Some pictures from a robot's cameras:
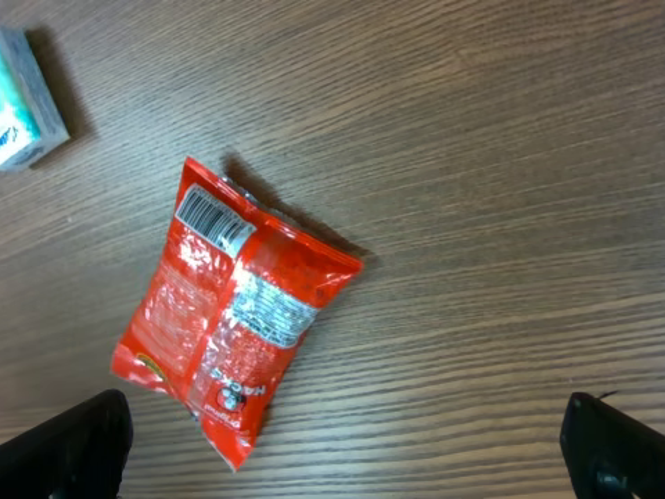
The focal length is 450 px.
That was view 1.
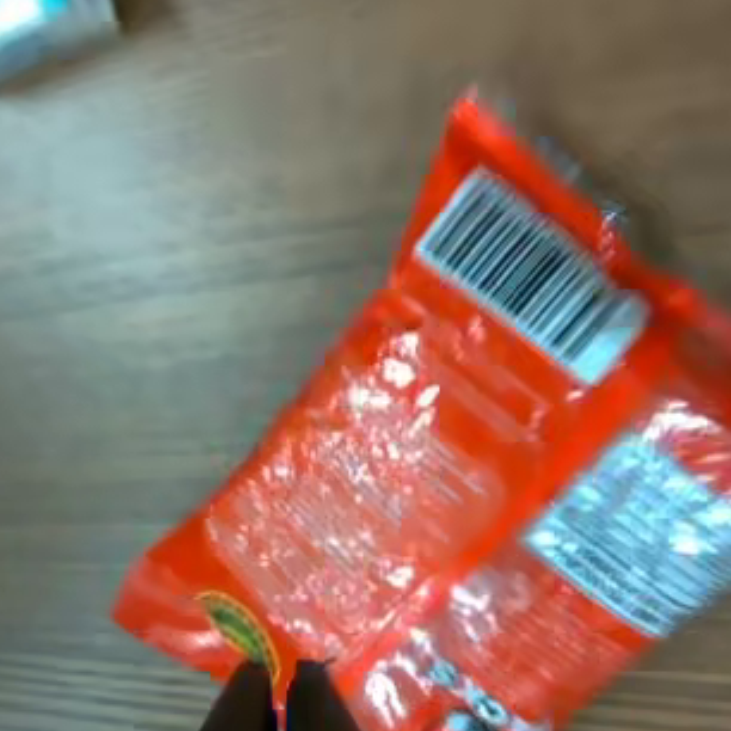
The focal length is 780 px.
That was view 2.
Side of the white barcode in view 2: right.
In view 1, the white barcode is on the left.
